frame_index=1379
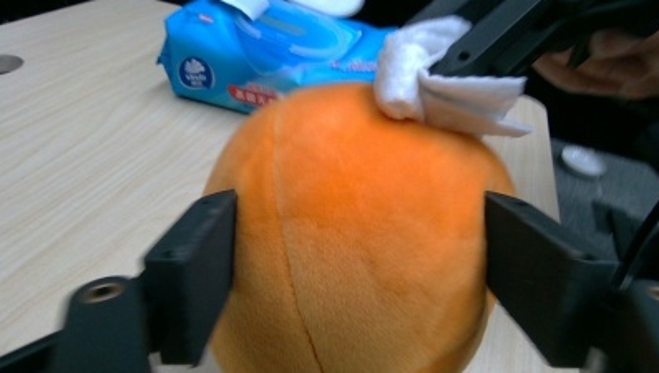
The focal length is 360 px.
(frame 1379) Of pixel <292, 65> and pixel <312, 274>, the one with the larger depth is pixel <292, 65>.
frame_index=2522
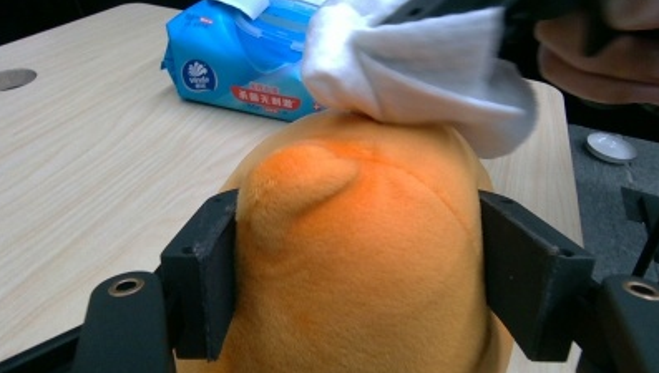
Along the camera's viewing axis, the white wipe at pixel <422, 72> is 7.6 cm out.
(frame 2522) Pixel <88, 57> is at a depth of 39.4 cm.
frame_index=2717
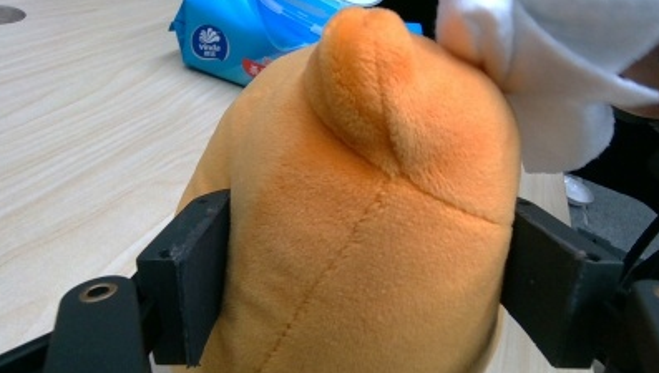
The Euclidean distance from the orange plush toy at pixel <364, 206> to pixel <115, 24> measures 40.2 cm.
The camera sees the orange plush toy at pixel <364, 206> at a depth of 6.5 cm.
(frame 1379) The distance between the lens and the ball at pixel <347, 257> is 7.8 cm.
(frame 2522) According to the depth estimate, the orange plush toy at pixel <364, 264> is 6.9 cm from the camera.
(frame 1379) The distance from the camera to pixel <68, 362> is 4.7 cm.
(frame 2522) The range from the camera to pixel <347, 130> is 8.0 cm.
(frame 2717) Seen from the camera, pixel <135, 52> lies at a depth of 32.1 cm.
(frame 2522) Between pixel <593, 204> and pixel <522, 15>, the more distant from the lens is pixel <593, 204>.
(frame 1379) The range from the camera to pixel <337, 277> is 7.8 cm.
